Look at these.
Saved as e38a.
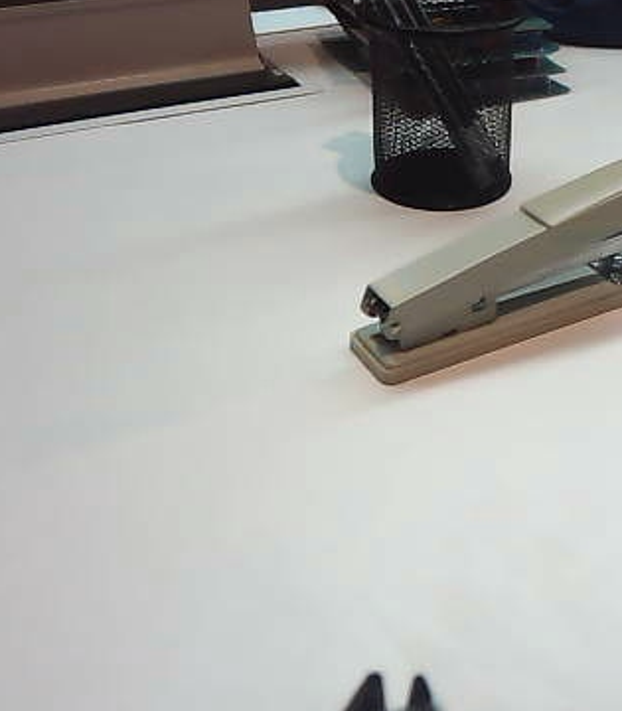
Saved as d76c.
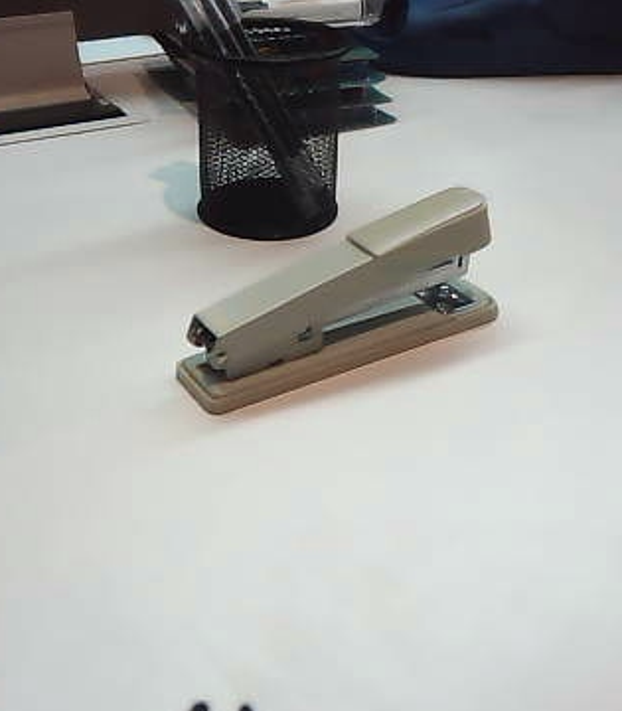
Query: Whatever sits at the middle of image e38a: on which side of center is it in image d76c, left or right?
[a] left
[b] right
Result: [a]
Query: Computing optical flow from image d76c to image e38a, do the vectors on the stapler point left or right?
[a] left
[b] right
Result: [b]
